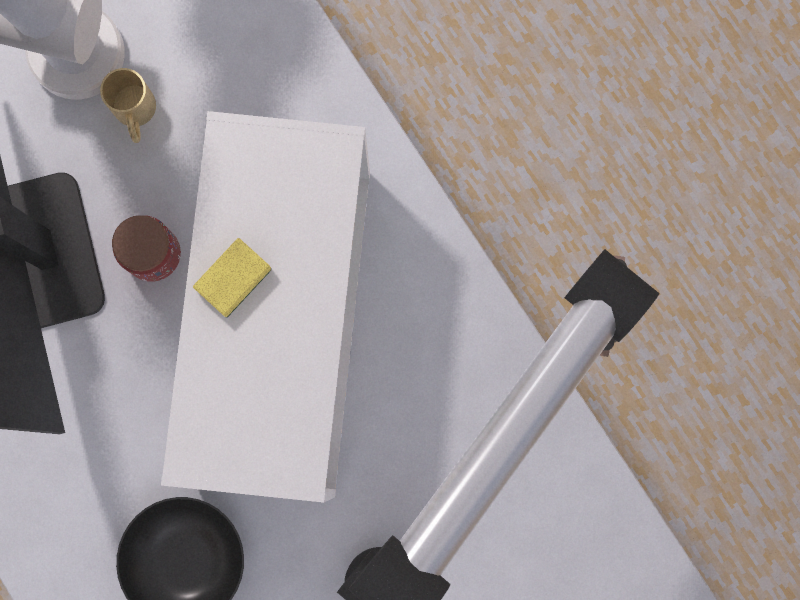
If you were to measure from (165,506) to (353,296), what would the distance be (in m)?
0.405

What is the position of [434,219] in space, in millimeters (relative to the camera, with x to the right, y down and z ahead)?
(51, -120, 1971)

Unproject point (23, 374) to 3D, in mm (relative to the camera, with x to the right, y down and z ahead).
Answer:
(-484, 96, 1704)

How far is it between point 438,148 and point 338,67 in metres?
0.782

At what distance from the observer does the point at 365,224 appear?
6.465ft

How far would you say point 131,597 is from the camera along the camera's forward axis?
73.38 inches

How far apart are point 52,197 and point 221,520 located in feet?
1.773

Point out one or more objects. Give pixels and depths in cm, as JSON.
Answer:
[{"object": "mug", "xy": [128, 99], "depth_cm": 199.1}, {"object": "bowl", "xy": [180, 553], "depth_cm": 190.7}]

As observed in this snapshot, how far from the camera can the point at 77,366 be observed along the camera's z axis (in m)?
1.945

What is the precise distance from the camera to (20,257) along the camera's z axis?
1.837 m

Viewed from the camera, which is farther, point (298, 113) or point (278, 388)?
point (298, 113)

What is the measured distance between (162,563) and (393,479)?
1.159 feet

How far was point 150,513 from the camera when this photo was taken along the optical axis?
6.189 ft

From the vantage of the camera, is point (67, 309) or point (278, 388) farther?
point (67, 309)

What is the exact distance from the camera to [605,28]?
2793mm

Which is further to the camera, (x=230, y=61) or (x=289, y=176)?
(x=230, y=61)

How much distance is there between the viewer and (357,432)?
1932 mm

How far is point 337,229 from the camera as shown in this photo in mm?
1693
